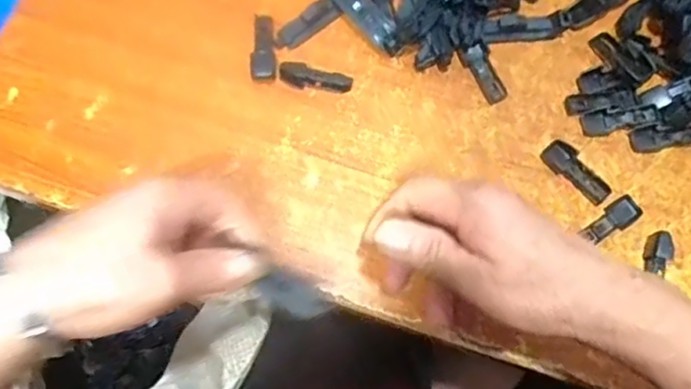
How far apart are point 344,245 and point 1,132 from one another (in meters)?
0.245

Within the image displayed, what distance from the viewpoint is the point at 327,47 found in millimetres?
427

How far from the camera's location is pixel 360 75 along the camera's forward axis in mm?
421

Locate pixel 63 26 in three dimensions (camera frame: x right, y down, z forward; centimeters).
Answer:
(-20.4, -12.2, 42.5)

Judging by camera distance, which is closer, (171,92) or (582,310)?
(582,310)

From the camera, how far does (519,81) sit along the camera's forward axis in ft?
1.388

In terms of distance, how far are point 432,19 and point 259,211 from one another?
7.07 inches

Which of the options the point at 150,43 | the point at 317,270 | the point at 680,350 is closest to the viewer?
the point at 680,350

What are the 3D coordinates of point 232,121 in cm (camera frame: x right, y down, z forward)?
(-7.8, -5.0, 40.4)

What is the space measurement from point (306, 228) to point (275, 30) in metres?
0.151

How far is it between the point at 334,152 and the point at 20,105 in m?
0.219

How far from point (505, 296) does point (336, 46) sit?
0.234 metres

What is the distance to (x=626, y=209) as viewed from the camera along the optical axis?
1.285 ft

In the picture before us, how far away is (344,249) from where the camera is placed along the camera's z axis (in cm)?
38.2

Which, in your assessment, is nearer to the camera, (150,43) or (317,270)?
(317,270)

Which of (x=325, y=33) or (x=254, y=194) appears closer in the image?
(x=254, y=194)

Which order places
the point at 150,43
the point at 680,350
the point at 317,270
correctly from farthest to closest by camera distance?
1. the point at 150,43
2. the point at 317,270
3. the point at 680,350

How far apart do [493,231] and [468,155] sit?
135mm

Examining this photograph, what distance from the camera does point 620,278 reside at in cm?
27.0

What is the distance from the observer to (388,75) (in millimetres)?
422

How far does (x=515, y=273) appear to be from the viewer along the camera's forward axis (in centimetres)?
27.1

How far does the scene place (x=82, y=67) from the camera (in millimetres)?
416

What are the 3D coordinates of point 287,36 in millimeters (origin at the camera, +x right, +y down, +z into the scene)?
(-42, -114, 424)
